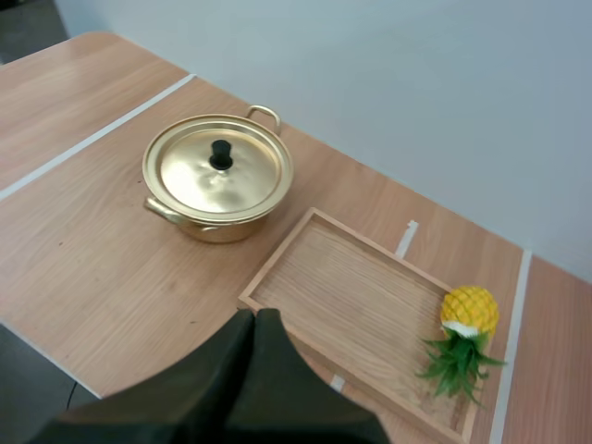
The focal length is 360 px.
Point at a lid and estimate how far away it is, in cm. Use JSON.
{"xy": [218, 168], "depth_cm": 40.5}
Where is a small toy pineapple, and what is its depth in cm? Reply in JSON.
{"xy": [469, 314], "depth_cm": 36.6}
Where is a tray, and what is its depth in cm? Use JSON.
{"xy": [356, 305], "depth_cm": 41.1}
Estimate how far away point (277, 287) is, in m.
0.408
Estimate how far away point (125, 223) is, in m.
0.432
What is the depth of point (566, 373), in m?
0.414
